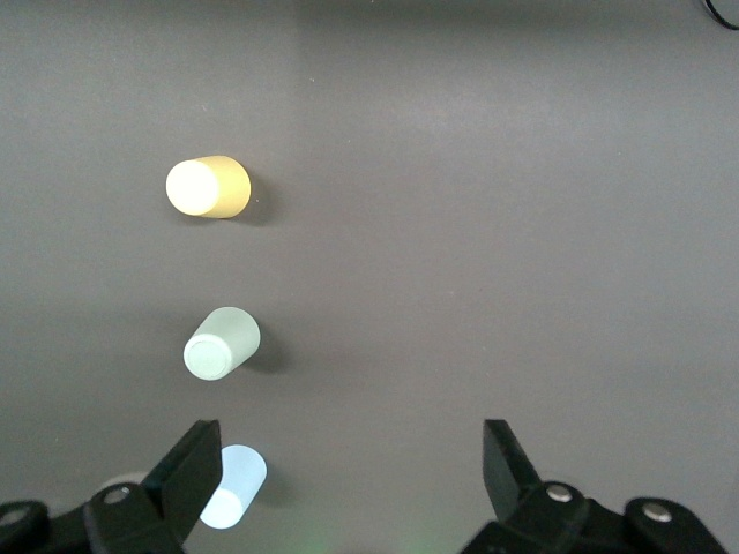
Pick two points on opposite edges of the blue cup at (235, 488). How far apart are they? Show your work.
True size: about 10.5 cm
Opposite edges: (222, 529), (249, 448)
Apparent size = sqrt((249 - 222)^2 + (529 - 448)^2) = 85 px
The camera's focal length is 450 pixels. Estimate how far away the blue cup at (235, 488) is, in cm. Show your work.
Depth = focal length * true size / apparent size = 450 * 10.5 / 85 = 55.6 cm
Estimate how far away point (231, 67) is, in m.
0.52
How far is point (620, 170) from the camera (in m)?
0.54
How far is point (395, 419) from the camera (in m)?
0.61
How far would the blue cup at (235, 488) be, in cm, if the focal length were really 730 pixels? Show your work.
Depth = focal length * true size / apparent size = 730 * 10.5 / 85 = 90.2 cm
